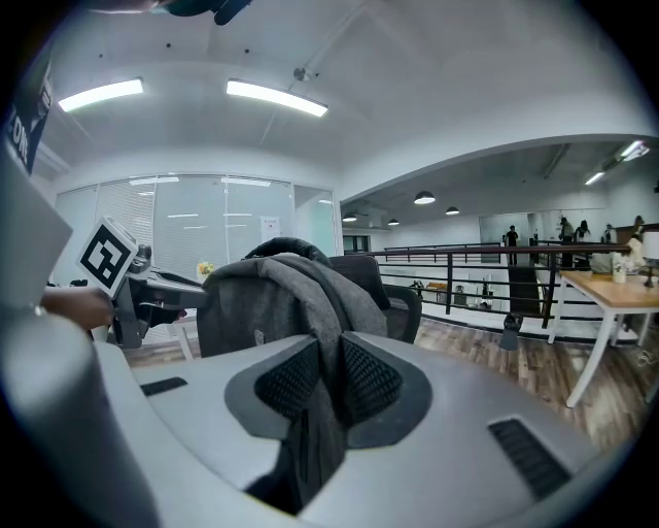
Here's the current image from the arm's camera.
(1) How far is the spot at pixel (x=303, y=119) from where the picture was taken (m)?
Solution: 2.253 m
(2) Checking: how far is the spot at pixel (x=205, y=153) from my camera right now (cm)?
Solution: 183.2 cm
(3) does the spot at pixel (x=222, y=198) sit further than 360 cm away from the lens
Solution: nope
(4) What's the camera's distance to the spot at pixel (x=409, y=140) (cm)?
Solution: 201.5 cm
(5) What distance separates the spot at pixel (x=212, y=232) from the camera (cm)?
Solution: 202.4 cm
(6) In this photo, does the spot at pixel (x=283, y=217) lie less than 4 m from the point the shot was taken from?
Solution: yep
